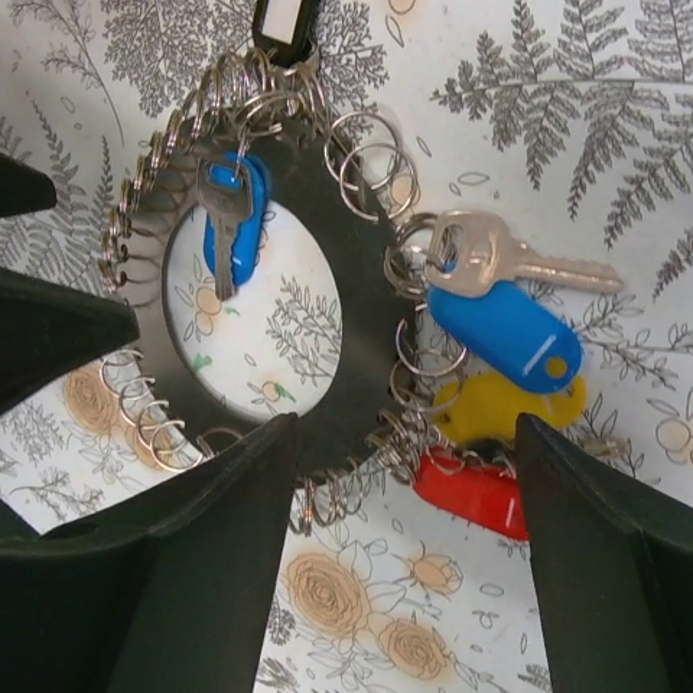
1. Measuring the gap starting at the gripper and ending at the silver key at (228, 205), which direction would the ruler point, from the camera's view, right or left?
left
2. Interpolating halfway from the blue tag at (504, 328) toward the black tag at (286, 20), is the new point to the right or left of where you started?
left
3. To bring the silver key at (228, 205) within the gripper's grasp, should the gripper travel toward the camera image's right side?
no
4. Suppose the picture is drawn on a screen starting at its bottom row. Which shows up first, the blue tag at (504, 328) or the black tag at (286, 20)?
the blue tag
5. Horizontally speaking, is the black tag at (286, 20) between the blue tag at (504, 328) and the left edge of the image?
yes
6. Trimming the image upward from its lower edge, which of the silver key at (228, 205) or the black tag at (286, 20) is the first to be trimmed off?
the silver key
